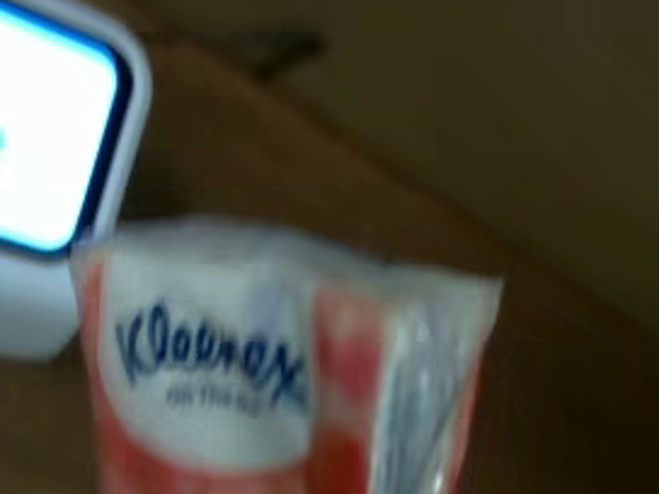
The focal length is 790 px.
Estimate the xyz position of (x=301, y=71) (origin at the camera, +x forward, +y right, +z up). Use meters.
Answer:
(0.422, -0.014, 0.091)

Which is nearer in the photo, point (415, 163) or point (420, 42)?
point (420, 42)

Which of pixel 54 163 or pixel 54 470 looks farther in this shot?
pixel 54 470

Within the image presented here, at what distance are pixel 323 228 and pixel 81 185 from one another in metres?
0.170

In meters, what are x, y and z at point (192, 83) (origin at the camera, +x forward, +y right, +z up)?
(0.416, -0.070, 0.084)

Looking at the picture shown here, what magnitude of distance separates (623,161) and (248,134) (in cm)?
19.9

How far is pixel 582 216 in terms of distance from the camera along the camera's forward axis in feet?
1.519

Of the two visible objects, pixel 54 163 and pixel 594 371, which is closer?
pixel 54 163

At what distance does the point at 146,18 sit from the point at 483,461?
1.005 feet

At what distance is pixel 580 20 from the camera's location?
13.61 inches

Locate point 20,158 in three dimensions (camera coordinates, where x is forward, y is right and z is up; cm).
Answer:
(28.1, -10.8, 3.1)

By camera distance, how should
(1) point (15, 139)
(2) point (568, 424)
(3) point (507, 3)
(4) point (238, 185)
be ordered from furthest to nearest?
(2) point (568, 424) → (4) point (238, 185) → (3) point (507, 3) → (1) point (15, 139)

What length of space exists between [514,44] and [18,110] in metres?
0.217

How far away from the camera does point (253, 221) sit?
41.3 centimetres

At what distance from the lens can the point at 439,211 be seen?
0.486 m

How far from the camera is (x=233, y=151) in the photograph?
1.373 feet

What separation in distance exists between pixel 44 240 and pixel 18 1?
83 millimetres

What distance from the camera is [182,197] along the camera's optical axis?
396 mm

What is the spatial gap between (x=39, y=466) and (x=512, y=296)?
30.1 cm

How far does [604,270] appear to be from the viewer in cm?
50.4

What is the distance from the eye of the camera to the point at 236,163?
1.370 feet

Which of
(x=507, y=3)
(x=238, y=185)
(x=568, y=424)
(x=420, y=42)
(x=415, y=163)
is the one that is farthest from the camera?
(x=568, y=424)

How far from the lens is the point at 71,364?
343 millimetres
